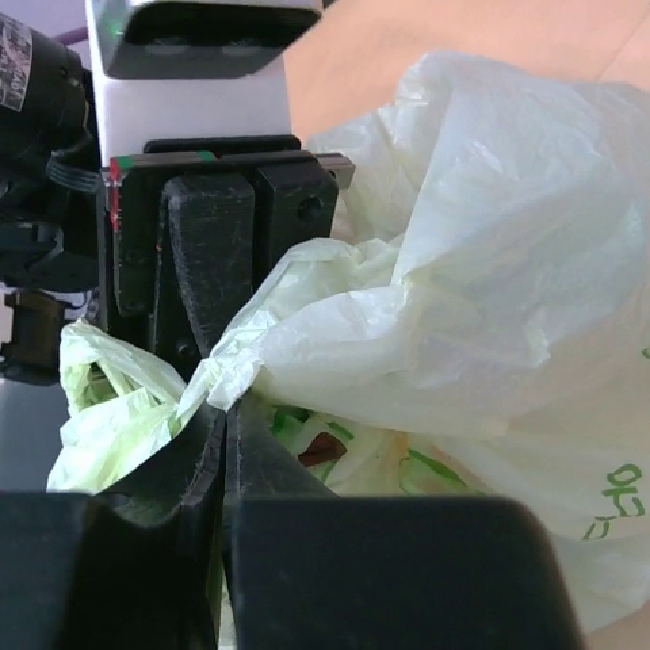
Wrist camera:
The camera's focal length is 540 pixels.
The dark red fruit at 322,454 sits 0.031 meters from the gripper's fingertips.
